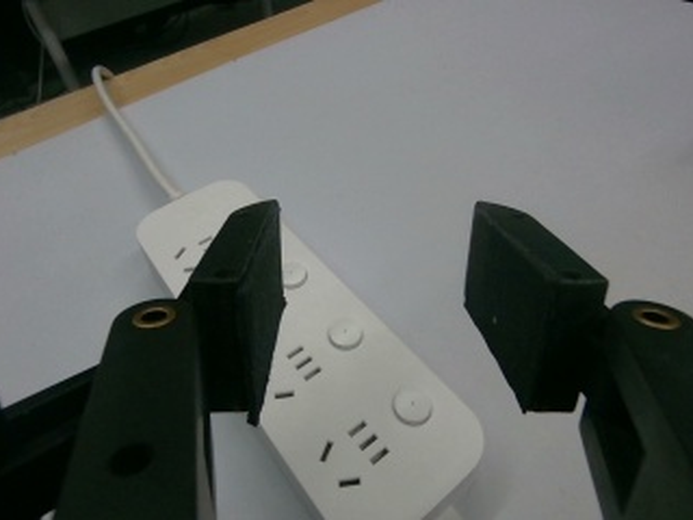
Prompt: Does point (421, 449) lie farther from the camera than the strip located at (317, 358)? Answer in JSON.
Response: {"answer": false}

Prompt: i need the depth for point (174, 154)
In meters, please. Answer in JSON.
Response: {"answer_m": 0.35}

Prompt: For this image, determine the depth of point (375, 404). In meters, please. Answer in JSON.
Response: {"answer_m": 0.19}

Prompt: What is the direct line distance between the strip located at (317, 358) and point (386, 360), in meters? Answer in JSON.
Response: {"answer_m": 0.03}

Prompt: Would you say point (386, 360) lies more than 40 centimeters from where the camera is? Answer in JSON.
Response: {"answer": false}

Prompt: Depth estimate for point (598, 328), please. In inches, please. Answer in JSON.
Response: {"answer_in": 3}

